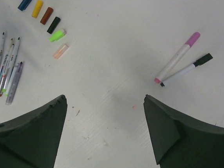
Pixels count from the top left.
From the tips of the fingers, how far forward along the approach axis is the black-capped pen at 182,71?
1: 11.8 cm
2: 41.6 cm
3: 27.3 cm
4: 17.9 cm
1: 11.8 cm
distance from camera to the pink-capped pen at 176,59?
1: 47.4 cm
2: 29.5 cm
2: 29.5 cm
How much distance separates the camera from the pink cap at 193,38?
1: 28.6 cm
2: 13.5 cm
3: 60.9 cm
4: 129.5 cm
1: 28.6 cm
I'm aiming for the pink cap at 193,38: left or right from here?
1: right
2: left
1: right
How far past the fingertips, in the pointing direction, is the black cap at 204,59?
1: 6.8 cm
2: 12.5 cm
2: 12.5 cm
